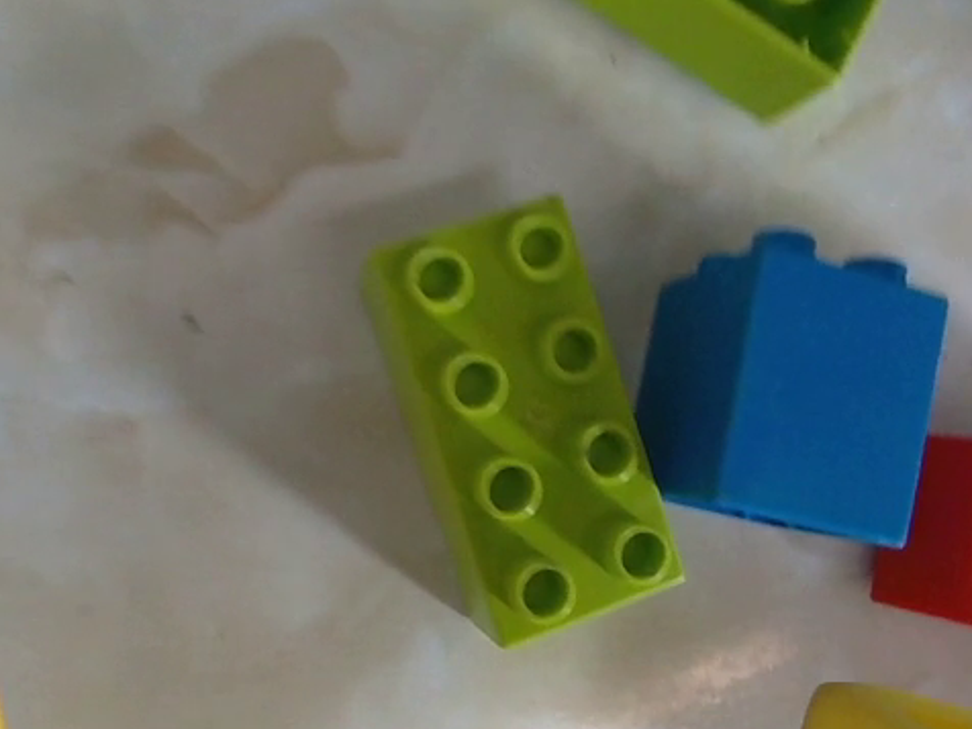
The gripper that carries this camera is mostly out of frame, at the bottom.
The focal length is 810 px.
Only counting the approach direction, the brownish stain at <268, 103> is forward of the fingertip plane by 7.6 centimeters.
